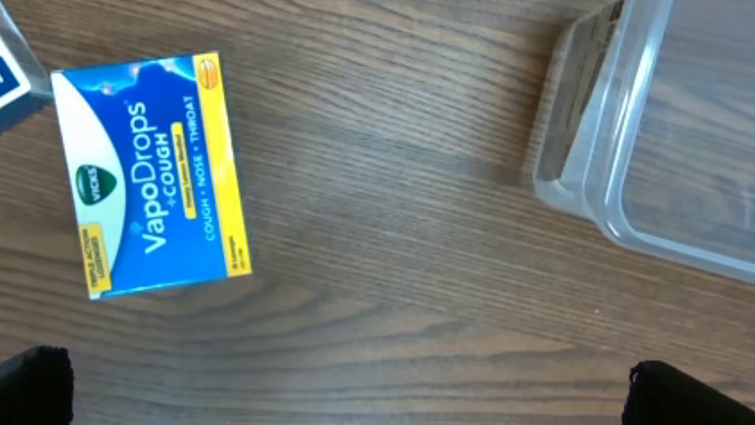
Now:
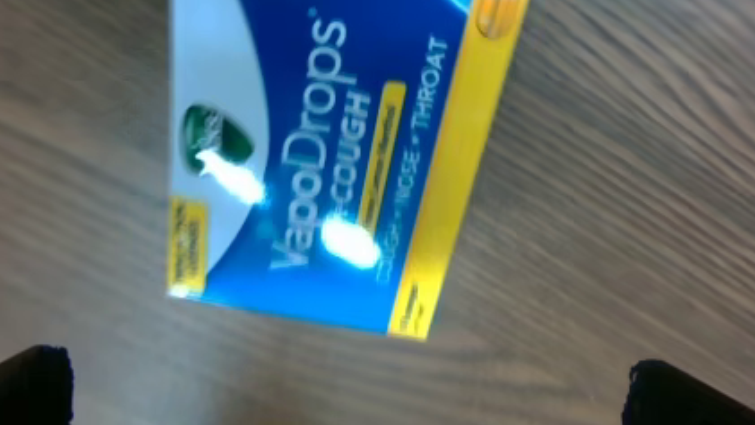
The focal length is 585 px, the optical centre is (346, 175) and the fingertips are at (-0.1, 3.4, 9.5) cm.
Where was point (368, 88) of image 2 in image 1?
[164, 129]
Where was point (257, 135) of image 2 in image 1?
[116, 172]
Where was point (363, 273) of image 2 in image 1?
[197, 237]
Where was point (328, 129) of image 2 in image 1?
[151, 156]
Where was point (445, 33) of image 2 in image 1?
[190, 92]
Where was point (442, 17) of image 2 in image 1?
[185, 86]
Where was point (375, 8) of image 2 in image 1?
[154, 91]
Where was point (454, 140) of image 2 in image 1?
[215, 141]
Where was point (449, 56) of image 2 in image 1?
[195, 102]
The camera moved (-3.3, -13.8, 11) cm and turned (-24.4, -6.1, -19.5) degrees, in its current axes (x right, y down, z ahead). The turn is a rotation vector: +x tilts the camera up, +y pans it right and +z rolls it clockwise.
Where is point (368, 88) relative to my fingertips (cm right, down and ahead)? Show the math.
Match in image 1: (164, 129)
Lens distortion: small
Without the rotation = (164, 129) rotated by (24.4, 6.1, 19.5) degrees = (282, -197)
Parallax in y = -197 − 88 = -285 px
Pixels from centre = -197 − 175 = -372 px
Depth = (focal length × move down − pixels from centre × move ahead) / parallax = (585 × (-13.8) − (-372) × 11) / (-285) = (-8073 − (-4092)) / (-285) = -3981 / (-285) = 14.0 cm
Right of the camera = (x − centre x) × depth / focal length = (368 − 346) × 14.0 / 585 = 0.5 cm
Down from the camera = (y − centre y) × depth / focal length = (88 − 175) × 14.0 / 585 = -2.1 cm
Offset = (right, down, depth) − fingertips = (0.5, -2.1, 14.0) − (-0.1, 3.4, 9.5) = (0.6, -5.5, 4.5) cm
Between the fingers? no
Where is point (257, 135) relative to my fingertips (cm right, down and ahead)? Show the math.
Match in image 1: (116, 172)
Lens distortion: small
Without the rotation = (116, 172) rotated by (24.4, 6.1, 19.5) degrees = (221, -161)
Parallax in y = -161 − 135 = -296 px
Pixels from centre = -161 − 175 = -336 px
Depth = (focal length × move down − pixels from centre × move ahead) / parallax = (585 × (-13.8) − (-336) × 11) / (-296) = (-8073 − (-3696)) / (-296) = -4377 / (-296) = 14.8 cm
Right of the camera = (x − centre x) × depth / focal length = (257 − 346) × 14.8 / 585 = -2.3 cm
Down from the camera = (y − centre y) × depth / focal length = (135 − 175) × 14.8 / 585 = -1.0 cm
Offset = (right, down, depth) − fingertips = (-2.3, -1.0, 14.8) − (-0.1, 3.4, 9.5) = (-2.2, -4.4, 5.3) cm
Between the fingers? no
